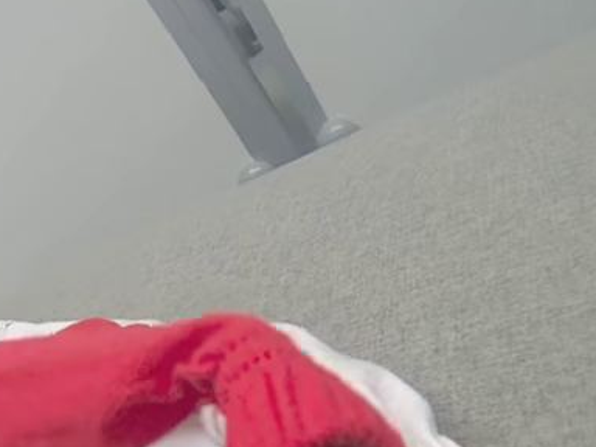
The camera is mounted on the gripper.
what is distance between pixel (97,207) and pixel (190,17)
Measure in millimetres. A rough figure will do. It's about 203 mm.
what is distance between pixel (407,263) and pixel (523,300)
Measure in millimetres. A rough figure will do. It's about 49 mm.
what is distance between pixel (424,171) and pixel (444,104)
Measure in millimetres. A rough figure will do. It's about 51 mm.
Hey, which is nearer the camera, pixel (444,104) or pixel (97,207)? Pixel (444,104) is the nearer one.
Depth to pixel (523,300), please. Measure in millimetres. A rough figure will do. It's about 209 mm away.
